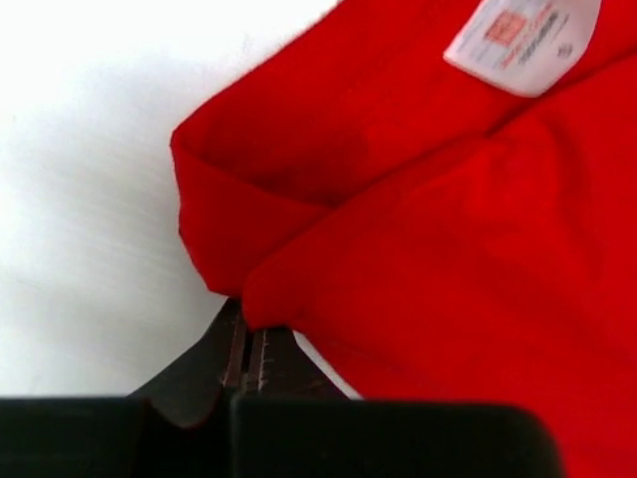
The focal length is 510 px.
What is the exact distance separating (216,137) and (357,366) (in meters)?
0.081

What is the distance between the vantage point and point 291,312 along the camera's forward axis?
0.148 meters

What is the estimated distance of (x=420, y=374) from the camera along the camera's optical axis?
16.2 cm

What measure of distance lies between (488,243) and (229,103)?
0.274 ft

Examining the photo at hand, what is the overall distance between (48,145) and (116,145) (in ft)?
0.066

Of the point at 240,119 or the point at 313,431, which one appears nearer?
the point at 313,431

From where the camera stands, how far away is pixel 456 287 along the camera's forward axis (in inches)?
6.09

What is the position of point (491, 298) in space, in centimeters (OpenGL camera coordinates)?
(5.1, -1.8, -15.7)

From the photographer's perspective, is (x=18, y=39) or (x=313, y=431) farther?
(x=18, y=39)

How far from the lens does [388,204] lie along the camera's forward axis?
14.5 cm

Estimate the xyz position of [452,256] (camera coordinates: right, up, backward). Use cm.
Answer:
(3.9, -0.5, -15.2)

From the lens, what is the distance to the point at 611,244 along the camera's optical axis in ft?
0.508

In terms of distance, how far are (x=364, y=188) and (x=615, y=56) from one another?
74 millimetres

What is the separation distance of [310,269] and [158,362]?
0.201ft

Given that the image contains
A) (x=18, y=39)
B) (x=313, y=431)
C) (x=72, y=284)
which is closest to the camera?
(x=313, y=431)

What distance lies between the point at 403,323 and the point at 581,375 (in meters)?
0.061

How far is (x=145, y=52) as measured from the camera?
0.135m

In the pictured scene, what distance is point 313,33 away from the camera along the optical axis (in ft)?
0.443

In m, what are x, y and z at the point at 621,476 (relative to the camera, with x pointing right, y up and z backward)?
(0.103, -0.081, -0.180)

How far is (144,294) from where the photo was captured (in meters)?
0.155

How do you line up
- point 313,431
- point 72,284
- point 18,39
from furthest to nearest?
point 72,284, point 18,39, point 313,431

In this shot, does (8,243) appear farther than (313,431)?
Yes

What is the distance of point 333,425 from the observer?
33mm
